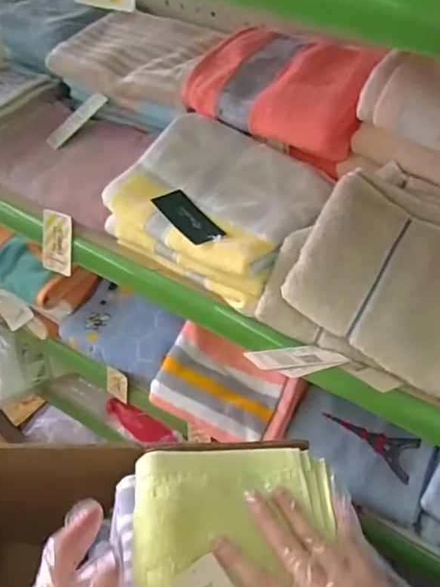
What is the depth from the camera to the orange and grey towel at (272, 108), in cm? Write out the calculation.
Edge pixels: (187, 76), (351, 153)
Physical size across the view ≈ 20.1 cm
Apparent size = √((351 - 187)² + (153 - 76)²) = 181 px
Focal length ≈ 550 px
Depth = focal length · physical size / apparent size = 550 · 20.1 / 181 = 61.1 cm
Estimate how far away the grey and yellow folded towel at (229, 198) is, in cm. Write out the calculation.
Edge pixels: (105, 187), (267, 279)
Physical size across the view ≈ 18.9 cm
Apparent size = √((267 - 105)² + (279 - 187)²) = 186 px
Depth = focal length · physical size / apparent size = 550 · 18.9 / 186 = 55.9 cm
